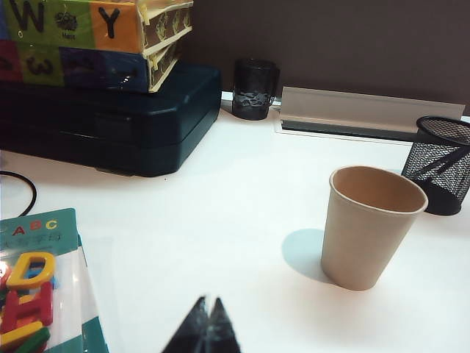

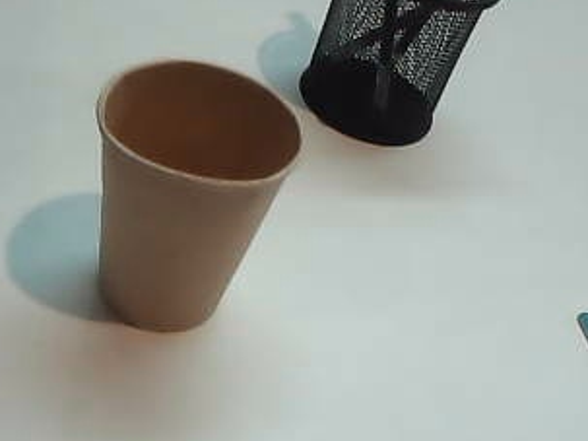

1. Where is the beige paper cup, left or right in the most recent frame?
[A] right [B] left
[B] left
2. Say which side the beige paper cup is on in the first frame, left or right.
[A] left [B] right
[B] right
